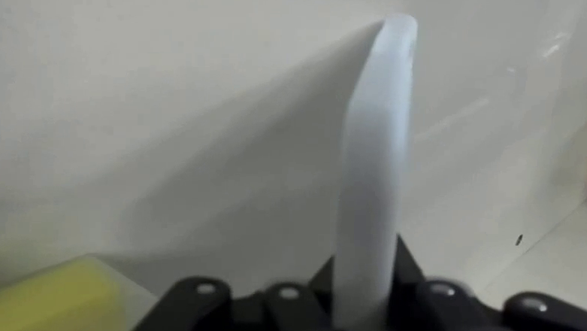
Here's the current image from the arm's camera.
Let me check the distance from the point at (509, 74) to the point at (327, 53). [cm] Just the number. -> 19.2
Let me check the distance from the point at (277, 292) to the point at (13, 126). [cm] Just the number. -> 11.7
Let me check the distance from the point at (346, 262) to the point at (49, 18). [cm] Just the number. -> 12.5
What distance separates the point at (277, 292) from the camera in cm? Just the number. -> 12.4
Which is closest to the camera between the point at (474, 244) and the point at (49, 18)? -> point at (49, 18)
